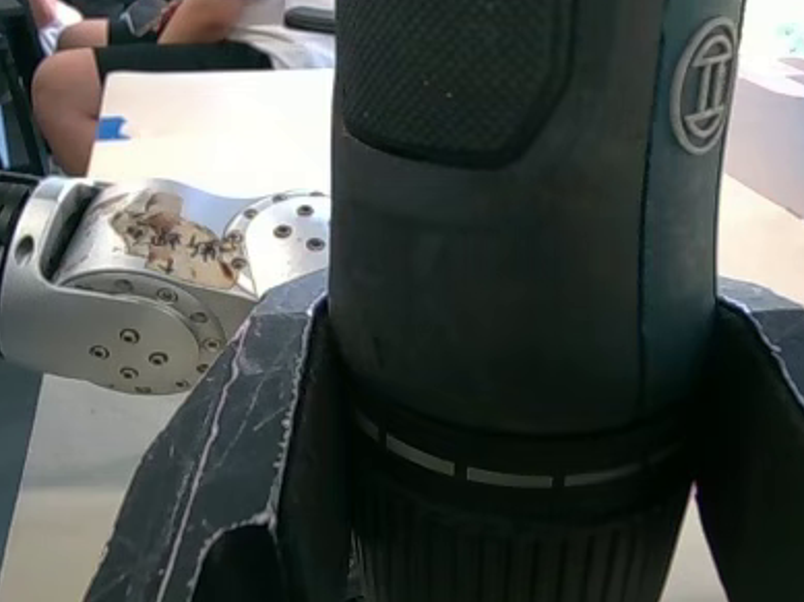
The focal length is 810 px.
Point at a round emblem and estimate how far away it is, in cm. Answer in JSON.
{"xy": [705, 75], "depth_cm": 6.4}
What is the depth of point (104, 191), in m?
0.269
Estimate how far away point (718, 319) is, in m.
0.078
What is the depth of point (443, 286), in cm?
6.7
